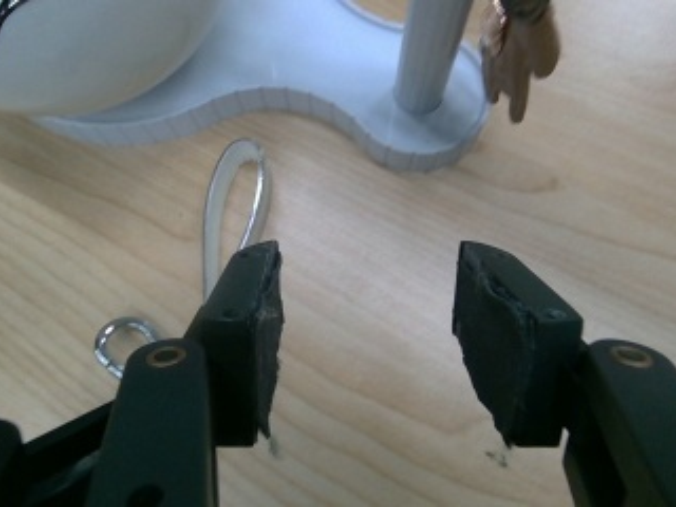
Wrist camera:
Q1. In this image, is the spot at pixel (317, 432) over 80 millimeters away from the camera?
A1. yes

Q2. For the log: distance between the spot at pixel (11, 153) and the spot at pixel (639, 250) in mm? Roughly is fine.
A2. 268

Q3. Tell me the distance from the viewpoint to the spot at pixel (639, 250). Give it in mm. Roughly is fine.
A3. 180

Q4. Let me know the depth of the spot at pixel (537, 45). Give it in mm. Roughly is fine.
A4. 130

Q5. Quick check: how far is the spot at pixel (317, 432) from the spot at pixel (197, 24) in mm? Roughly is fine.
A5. 149

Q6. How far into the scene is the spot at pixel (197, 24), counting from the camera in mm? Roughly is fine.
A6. 153

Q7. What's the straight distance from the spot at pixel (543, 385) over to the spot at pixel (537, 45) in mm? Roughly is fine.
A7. 100

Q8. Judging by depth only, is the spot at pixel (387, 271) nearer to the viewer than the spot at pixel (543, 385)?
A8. no

